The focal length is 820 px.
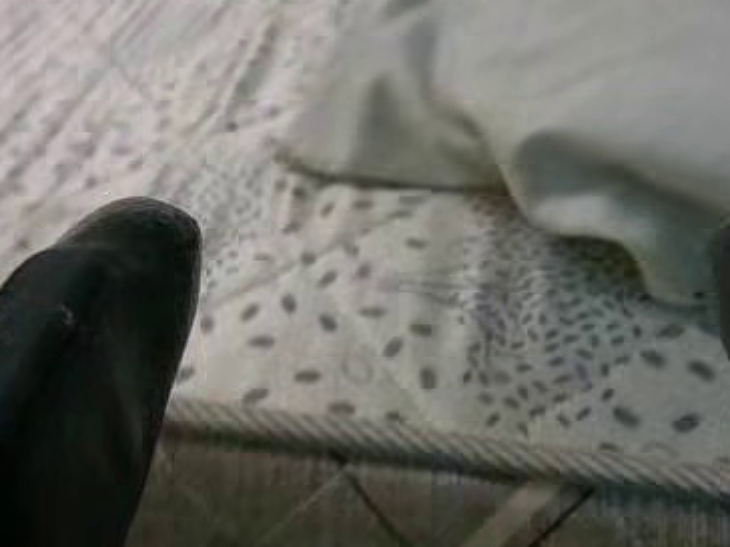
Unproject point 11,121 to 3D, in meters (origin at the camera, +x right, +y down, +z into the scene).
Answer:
(-0.174, -0.076, 0.406)

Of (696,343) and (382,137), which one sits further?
(382,137)

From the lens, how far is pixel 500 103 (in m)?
0.272

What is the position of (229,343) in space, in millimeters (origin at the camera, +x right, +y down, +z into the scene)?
(-45, 23, 282)

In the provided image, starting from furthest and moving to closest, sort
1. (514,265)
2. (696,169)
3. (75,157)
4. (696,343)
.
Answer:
(75,157) > (514,265) > (696,343) > (696,169)

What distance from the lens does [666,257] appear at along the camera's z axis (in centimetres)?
25.7

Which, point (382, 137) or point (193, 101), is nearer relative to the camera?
point (382, 137)

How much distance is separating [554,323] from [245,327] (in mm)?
105

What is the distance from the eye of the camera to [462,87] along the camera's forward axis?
0.282m

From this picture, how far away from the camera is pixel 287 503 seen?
25.8cm

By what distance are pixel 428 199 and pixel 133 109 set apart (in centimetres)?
16.5

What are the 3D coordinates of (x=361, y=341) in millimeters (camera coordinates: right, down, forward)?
(-1, 22, 276)

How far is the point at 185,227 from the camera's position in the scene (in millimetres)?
101

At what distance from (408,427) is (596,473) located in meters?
0.056

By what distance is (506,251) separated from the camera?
0.979ft

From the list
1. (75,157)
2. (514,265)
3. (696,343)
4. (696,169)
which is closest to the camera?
(696,169)

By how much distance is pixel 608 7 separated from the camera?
240 mm

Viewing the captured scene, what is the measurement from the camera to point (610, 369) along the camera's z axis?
0.256m

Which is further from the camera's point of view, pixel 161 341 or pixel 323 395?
pixel 323 395

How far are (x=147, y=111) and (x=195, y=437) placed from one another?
0.634 ft

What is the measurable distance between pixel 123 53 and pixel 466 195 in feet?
0.746

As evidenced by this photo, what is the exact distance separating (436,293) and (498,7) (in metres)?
0.101

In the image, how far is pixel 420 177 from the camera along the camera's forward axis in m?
0.331
